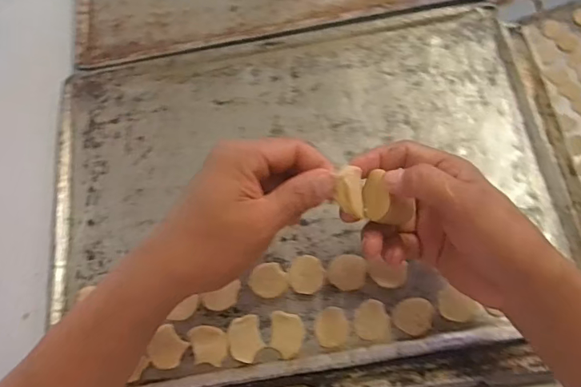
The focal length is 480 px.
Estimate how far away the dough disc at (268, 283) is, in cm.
40.6
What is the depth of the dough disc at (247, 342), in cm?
38.5
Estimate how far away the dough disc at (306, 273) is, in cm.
40.6
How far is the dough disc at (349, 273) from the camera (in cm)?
40.5
